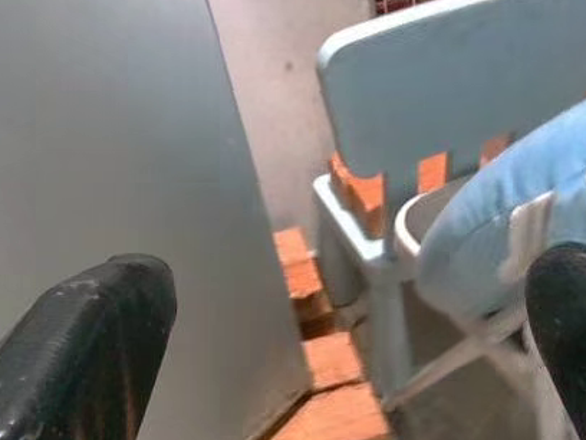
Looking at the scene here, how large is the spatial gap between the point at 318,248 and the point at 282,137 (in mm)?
212

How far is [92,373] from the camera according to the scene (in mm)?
68

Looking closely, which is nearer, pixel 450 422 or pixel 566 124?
pixel 566 124

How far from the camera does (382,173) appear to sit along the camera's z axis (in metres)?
0.70

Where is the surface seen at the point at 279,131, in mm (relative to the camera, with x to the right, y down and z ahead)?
(-21, -146, 986)

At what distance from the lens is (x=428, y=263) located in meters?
0.44

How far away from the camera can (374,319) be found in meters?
0.88

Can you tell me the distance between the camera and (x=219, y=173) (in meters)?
0.54

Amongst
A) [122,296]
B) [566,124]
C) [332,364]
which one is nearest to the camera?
[122,296]

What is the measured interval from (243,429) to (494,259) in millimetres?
461

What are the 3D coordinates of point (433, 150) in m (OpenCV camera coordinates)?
(0.169, -0.083, 0.701)

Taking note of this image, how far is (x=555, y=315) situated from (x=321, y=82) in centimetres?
53.1

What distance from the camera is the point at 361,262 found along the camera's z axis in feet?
2.75

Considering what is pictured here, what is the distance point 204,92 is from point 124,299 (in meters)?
0.45

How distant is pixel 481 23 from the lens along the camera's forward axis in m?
0.61

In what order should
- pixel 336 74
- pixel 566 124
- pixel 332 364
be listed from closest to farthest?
pixel 566 124, pixel 336 74, pixel 332 364

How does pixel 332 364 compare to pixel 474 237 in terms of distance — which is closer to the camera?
pixel 474 237

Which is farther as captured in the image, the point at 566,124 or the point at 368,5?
the point at 368,5

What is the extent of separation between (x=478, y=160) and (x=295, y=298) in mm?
350

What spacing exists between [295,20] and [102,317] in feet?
2.95

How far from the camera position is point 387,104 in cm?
63.3

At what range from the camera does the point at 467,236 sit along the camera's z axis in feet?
1.23

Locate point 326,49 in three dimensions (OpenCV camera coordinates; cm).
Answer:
(3.4, -16.6, 58.2)
